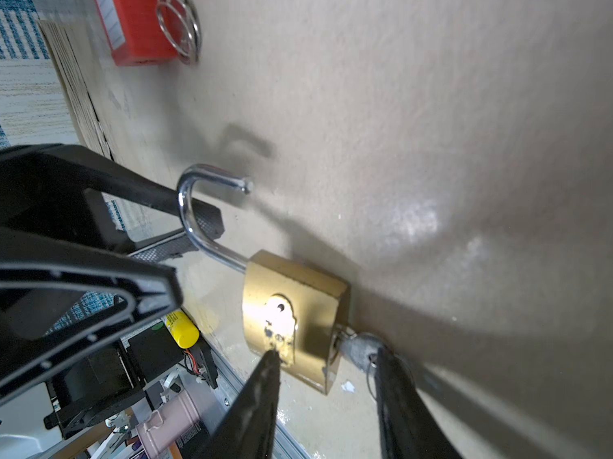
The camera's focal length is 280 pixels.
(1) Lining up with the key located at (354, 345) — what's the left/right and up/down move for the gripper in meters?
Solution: 0.011 meters right and 0.003 meters up.
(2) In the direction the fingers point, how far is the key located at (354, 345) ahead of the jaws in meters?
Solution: Close to 0.006 meters.
